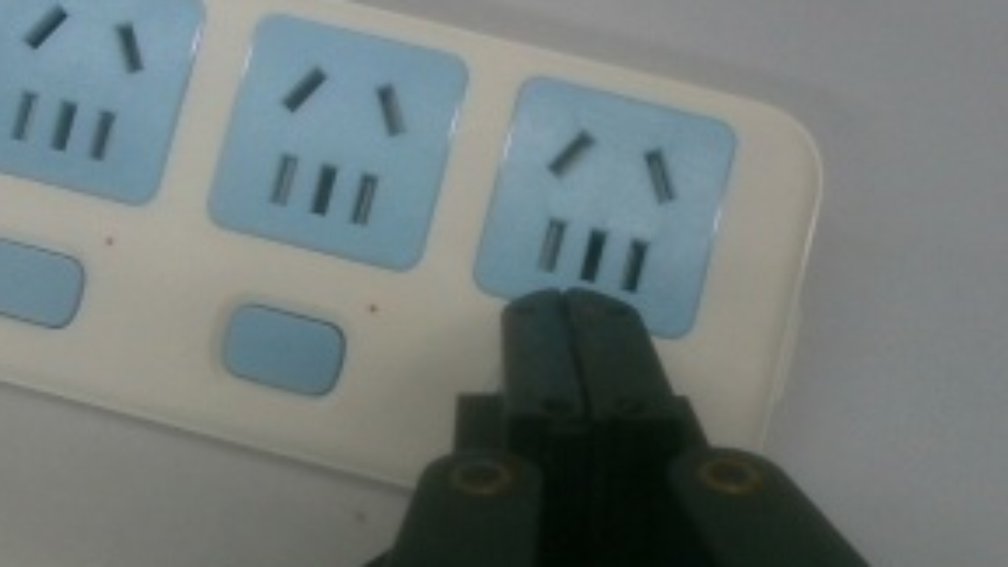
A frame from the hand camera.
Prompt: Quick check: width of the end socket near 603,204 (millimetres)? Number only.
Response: 34

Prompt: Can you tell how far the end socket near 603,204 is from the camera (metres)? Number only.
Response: 0.114

